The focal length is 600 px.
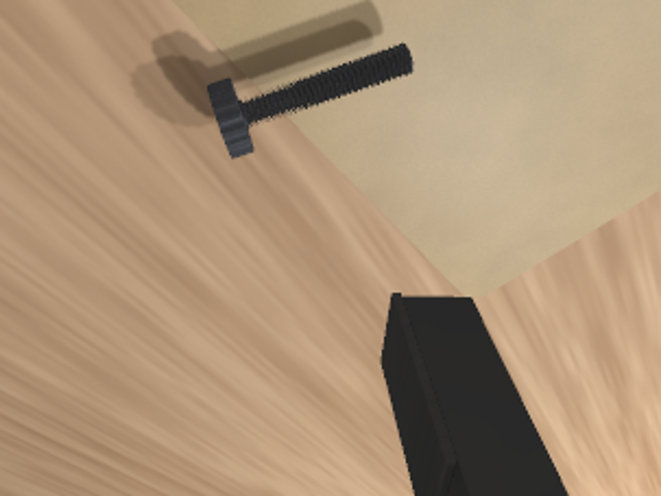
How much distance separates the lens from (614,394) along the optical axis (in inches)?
12.55

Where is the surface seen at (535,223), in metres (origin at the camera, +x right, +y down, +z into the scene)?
(0.069, -0.009, 0.216)

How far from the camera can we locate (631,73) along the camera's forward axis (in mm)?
181

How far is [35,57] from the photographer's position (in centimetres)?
13.0

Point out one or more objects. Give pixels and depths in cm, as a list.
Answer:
- bolt (299, 95): 14.3 cm

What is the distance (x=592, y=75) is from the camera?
17.8 centimetres

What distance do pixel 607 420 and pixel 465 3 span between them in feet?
0.85

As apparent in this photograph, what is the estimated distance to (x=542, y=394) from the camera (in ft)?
0.99

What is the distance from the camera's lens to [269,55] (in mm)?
146

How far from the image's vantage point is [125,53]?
0.446 ft

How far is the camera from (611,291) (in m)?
0.26

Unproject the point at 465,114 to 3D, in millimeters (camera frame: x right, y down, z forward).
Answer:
(38, -38, 176)
